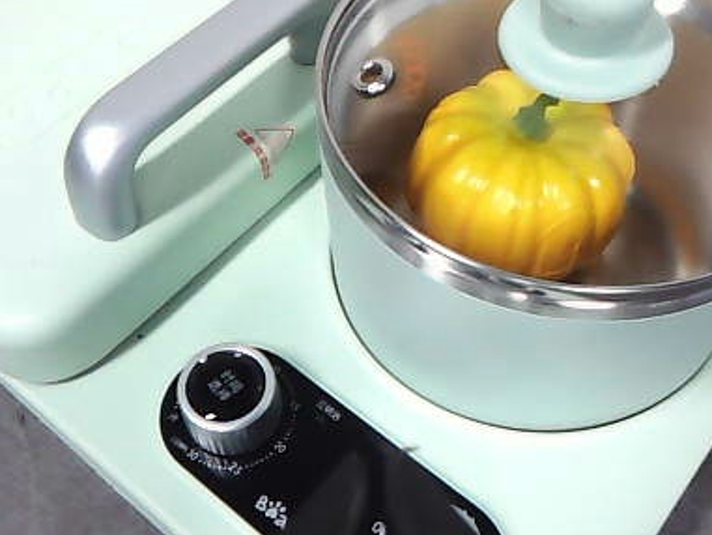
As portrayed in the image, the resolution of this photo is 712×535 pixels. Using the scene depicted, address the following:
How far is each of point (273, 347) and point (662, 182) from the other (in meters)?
0.155

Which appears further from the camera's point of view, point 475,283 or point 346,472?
point 475,283

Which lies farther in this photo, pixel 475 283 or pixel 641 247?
pixel 641 247

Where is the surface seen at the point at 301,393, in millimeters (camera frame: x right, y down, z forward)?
(-19, 45, 299)

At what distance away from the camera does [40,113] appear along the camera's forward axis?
1.085ft

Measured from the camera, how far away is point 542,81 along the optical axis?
23.8cm

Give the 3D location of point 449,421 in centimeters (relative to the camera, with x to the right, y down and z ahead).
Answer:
(3.3, 5.4, 29.3)

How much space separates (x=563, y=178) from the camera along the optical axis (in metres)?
0.290

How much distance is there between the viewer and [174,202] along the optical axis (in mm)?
306

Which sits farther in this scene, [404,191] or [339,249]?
[404,191]

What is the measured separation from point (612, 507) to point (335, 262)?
4.94 inches

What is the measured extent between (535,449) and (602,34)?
139mm

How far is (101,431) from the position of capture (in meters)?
0.293

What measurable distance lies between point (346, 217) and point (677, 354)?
0.110 m

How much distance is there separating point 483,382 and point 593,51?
0.106 m

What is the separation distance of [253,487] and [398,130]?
139 millimetres

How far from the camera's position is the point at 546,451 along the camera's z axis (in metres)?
0.286

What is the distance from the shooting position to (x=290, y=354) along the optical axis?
12.18 inches

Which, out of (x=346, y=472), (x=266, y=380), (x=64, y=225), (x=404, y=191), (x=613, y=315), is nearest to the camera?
(x=346, y=472)

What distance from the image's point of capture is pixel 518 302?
0.224 metres

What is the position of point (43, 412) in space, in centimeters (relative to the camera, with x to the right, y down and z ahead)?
(-11.0, 5.1, 29.8)

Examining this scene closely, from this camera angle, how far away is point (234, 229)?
329 millimetres

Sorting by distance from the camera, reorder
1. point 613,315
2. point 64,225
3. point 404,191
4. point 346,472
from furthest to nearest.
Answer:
point 404,191 > point 64,225 > point 613,315 > point 346,472
